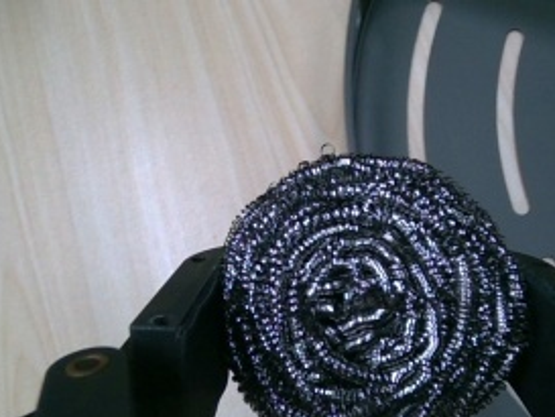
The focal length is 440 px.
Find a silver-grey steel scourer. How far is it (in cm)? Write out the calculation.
Position in the image: (375, 281)
Endpoints: (244, 391), (487, 217)
Apparent size = √((487 − 244)² + (391 − 217)²) = 299 px
True size ≈ 5.3 cm
Depth = focal length × true size ÷ apparent size = 440 × 5.3 ÷ 299 = 7.8 cm
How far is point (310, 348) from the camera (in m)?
0.076
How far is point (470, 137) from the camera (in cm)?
20.1
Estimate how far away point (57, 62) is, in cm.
22.6
